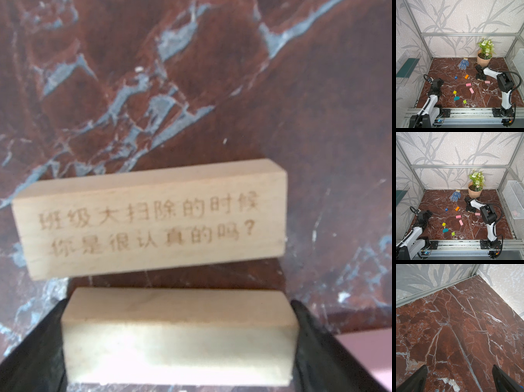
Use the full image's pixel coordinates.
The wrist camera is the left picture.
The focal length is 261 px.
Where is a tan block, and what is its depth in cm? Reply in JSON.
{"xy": [176, 346], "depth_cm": 8.1}
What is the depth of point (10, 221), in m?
0.087
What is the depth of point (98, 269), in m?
0.077
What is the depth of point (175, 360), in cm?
8.2
